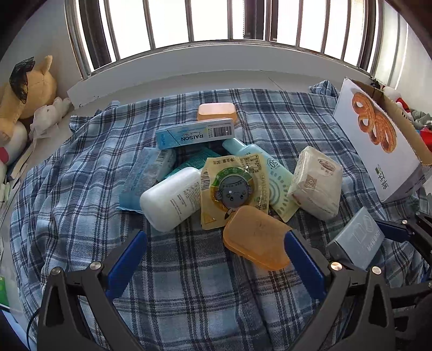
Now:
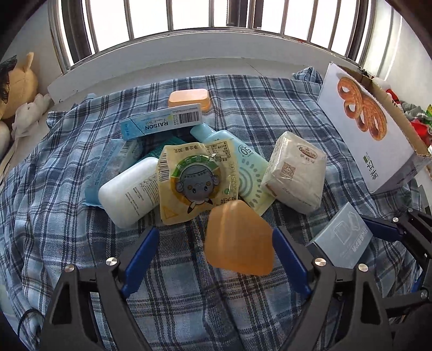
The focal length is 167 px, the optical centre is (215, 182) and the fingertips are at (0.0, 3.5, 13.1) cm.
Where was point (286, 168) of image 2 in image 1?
[309, 180]
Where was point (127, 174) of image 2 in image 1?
[170, 181]
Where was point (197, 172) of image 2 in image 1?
[234, 182]
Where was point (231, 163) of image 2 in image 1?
[262, 174]
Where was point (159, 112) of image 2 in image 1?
[194, 125]
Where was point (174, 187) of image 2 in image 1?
[213, 195]
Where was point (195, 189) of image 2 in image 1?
[233, 197]
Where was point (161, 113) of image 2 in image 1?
[196, 126]
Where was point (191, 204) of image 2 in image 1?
[228, 210]
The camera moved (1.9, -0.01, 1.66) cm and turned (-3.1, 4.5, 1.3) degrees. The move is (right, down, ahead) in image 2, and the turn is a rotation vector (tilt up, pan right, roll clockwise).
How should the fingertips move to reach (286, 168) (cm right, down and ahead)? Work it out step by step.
In image 1: (309, 180)
Lens distortion: too large to triangulate
Depth by eye ≈ 13.2 cm
Right of the camera ≈ 6.0 cm
Down from the camera ≈ -1.2 cm
From the fingertips = (right, down, depth) - fingertips = (6.0, -1.2, 13.2) - (0.0, 3.5, 13.1) = (6.0, -4.7, 0.1) cm
Between the fingers? no
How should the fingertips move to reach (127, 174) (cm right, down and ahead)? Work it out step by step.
In image 1: (170, 181)
Lens distortion: too large to triangulate
Depth by eye ≈ 11.1 cm
Right of the camera ≈ -6.5 cm
Down from the camera ≈ -0.6 cm
From the fingertips = (right, down, depth) - fingertips = (-6.5, -0.6, 11.1) - (0.0, 3.5, 13.1) = (-6.5, -4.1, -2.0) cm
Between the fingers? no
